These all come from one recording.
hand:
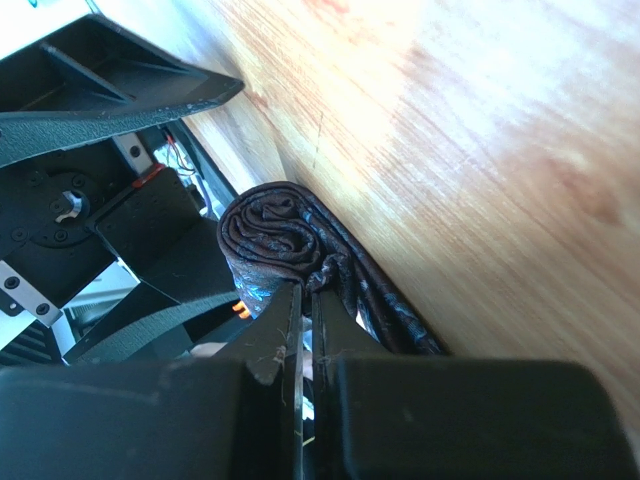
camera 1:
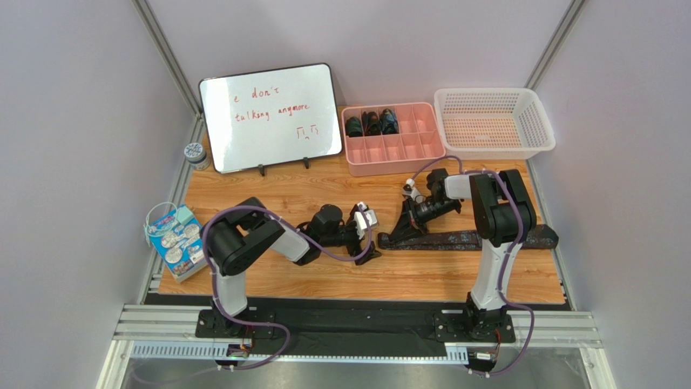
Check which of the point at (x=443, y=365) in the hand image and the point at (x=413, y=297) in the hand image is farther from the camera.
Depth comparison of the point at (x=443, y=365) in the hand image and the point at (x=413, y=297) in the hand image: the farther is the point at (x=413, y=297) in the hand image.

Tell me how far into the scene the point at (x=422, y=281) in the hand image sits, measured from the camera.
Seen from the camera, the point at (x=422, y=281) in the hand image lies at a depth of 10.4 centimetres.

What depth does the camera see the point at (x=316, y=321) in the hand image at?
Relative to the camera, the point at (x=316, y=321) in the hand image sits at a depth of 10.4 centimetres.

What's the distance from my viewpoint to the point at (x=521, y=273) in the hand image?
Seen from the camera, the point at (x=521, y=273) in the hand image lies at a depth of 6.5 centimetres.

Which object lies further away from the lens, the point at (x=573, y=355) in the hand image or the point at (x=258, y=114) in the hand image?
Comparing the point at (x=573, y=355) in the hand image with the point at (x=258, y=114) in the hand image, the object at greater depth is the point at (x=258, y=114) in the hand image.

